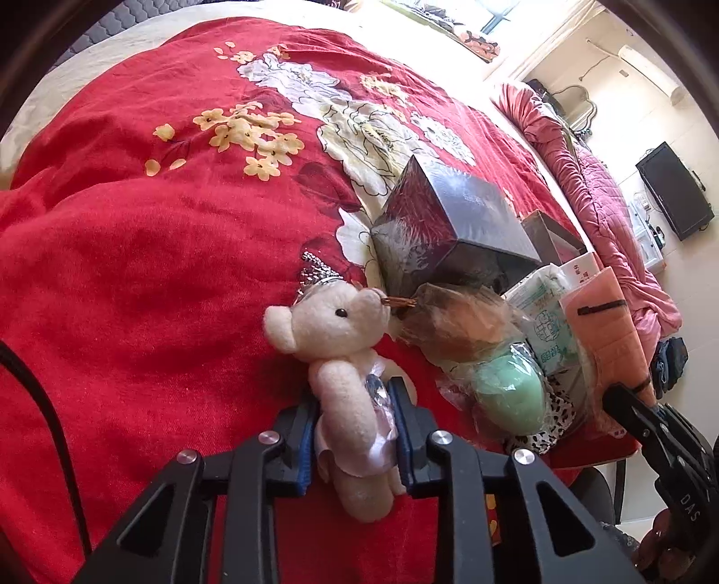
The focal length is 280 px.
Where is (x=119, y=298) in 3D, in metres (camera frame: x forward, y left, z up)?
(0.090, 0.107, 0.007)

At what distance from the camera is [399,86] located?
1.104ft

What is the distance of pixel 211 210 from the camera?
0.123 meters

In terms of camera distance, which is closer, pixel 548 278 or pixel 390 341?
pixel 390 341

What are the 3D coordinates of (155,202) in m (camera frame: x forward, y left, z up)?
(0.108, 0.106, 0.059)

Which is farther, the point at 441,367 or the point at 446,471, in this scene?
the point at 441,367

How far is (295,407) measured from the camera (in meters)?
0.095

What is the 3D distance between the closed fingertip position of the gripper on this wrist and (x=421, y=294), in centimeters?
5.6

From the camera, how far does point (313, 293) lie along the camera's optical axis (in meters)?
0.112

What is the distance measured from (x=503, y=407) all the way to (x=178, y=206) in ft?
0.683

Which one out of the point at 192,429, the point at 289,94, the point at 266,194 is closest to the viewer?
the point at 192,429

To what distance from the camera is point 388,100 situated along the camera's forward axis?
29.3cm

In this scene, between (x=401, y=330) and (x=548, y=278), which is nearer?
(x=401, y=330)

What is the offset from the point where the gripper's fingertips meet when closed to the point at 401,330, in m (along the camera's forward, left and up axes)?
(0.026, -0.026, 0.026)

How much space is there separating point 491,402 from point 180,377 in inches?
6.31

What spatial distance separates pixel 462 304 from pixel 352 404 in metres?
0.076

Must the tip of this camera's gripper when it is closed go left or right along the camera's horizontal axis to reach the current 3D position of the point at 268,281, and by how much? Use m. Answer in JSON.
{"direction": "left", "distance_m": 0.042}

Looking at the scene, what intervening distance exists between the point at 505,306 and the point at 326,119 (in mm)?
222

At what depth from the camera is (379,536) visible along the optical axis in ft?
0.331

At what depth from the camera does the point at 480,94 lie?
2.431 feet

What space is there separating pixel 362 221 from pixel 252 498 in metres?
0.177

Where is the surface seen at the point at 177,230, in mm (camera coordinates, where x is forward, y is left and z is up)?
(109, 87, 41)

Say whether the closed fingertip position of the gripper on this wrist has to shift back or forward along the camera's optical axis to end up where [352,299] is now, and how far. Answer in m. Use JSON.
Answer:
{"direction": "back", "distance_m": 0.023}

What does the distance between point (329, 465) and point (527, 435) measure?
140 millimetres

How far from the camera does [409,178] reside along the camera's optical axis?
147mm

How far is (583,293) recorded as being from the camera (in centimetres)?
12.9

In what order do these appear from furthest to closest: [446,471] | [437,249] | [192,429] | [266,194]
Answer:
[266,194] > [437,249] > [192,429] > [446,471]
